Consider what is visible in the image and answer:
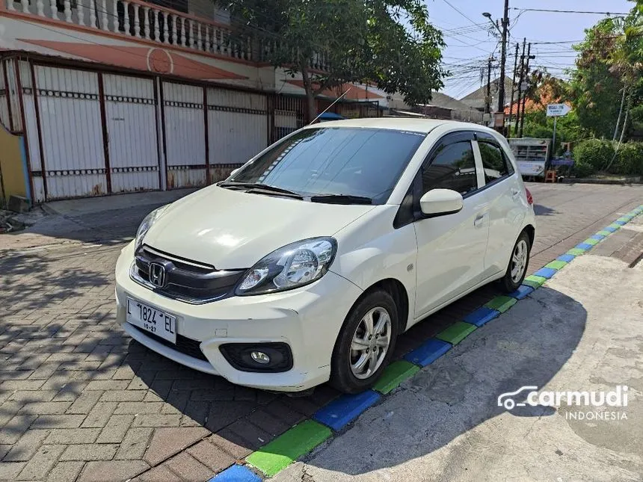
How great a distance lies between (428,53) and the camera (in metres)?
11.7

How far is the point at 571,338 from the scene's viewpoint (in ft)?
13.4

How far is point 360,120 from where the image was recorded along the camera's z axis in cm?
417

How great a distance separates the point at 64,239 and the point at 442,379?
604cm

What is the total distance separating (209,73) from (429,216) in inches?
380

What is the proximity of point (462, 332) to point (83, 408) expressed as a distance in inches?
114

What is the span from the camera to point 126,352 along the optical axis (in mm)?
3525

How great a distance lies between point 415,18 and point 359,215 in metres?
10.1

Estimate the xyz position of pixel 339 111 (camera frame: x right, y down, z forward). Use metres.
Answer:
(0.58, -4.30, 16.02)

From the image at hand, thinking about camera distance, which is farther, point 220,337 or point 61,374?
point 61,374

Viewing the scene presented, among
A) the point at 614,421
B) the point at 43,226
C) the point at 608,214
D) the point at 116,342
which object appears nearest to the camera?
the point at 614,421

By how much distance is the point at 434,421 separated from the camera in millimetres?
2855

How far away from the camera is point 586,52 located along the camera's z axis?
84.1 ft

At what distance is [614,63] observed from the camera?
2353 cm

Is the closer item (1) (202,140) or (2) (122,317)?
(2) (122,317)

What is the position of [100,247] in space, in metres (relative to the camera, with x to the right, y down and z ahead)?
(-3.06, 0.09, 6.67)

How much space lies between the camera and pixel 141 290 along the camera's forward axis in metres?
2.95

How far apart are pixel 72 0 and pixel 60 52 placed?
128 cm

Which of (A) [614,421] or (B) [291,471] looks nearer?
(B) [291,471]

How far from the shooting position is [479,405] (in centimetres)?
305

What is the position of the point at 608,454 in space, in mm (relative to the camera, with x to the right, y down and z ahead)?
(1548, 1152, 2594)

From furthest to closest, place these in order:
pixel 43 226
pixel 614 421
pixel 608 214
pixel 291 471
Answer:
pixel 608 214 → pixel 43 226 → pixel 614 421 → pixel 291 471

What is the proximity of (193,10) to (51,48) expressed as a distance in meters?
5.14
